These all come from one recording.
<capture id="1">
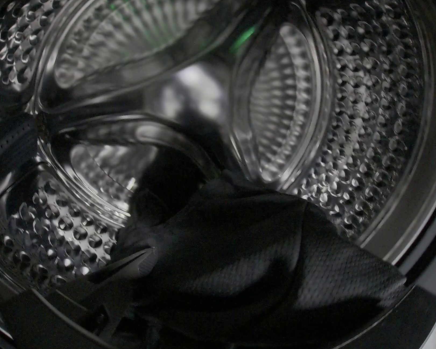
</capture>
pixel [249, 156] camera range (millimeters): 215
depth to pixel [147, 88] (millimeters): 138
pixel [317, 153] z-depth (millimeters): 250
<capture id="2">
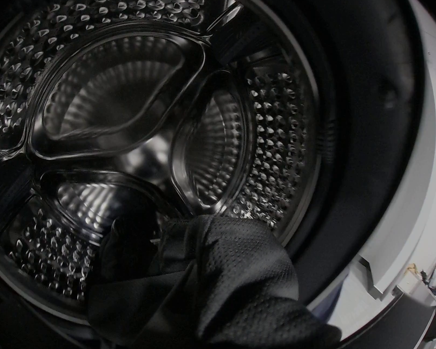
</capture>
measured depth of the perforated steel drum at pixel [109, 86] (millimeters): 183
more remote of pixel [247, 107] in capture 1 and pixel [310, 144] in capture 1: pixel [310, 144] in capture 1
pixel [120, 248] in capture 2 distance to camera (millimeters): 179
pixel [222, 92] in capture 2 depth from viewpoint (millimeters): 293
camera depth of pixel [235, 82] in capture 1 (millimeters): 153
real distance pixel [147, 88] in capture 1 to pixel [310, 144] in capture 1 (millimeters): 299
